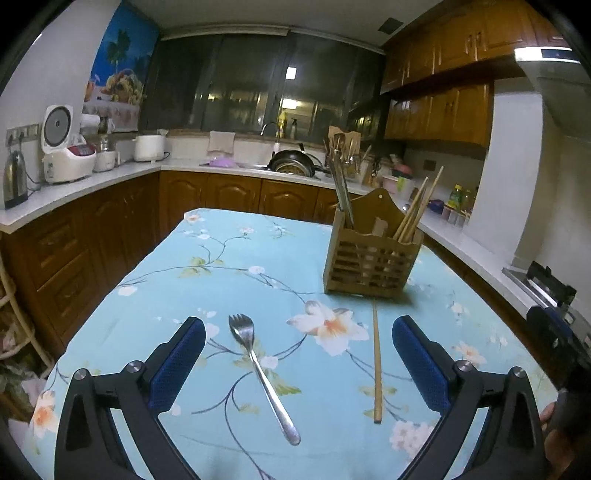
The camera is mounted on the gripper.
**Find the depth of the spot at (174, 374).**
70 millimetres

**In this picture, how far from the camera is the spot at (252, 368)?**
219 millimetres

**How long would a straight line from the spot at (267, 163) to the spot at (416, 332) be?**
1864 millimetres

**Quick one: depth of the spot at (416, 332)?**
88 millimetres

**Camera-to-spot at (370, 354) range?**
263 millimetres

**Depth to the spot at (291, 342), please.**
265 millimetres

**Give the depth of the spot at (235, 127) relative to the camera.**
1734 millimetres

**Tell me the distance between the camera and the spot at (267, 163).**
1757 millimetres

